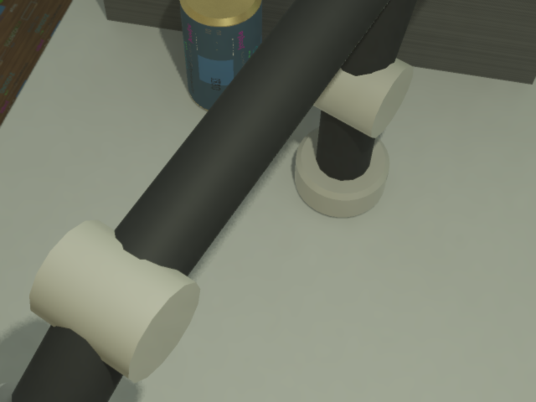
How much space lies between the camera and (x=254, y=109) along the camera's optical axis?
0.49 meters

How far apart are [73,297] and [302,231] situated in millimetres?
334

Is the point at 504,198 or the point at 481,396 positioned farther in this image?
the point at 504,198

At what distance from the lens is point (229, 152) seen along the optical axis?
1.575 ft

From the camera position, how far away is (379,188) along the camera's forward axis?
0.74 m

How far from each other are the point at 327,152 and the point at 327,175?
1.24 inches

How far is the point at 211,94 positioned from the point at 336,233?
0.529 feet

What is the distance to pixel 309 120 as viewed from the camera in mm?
810

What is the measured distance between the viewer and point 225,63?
0.75 meters

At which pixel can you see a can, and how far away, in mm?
[218,43], 728 mm

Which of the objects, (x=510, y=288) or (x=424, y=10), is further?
(x=424, y=10)

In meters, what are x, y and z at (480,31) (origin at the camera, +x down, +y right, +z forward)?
(-0.146, 0.183, 0.789)

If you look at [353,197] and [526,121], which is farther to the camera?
[526,121]

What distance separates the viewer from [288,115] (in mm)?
500

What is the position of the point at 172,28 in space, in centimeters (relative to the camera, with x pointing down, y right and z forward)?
(-16.2, -8.9, 85.9)

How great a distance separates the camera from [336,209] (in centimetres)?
74.6

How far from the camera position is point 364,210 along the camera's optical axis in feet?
2.48

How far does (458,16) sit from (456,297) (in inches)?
9.45
